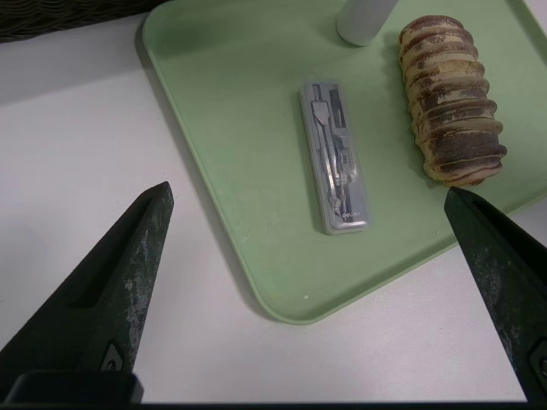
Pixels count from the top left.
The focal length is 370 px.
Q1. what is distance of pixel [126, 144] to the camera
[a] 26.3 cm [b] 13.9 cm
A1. a

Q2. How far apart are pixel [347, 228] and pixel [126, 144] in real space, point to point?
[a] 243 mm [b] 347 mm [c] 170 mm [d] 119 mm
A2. c

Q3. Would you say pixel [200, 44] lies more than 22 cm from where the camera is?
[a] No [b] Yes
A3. b

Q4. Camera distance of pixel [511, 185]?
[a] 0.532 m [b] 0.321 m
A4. b

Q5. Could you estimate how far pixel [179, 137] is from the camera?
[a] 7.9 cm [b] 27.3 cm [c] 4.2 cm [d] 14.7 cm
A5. b

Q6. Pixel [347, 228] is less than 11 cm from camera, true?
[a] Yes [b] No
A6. b

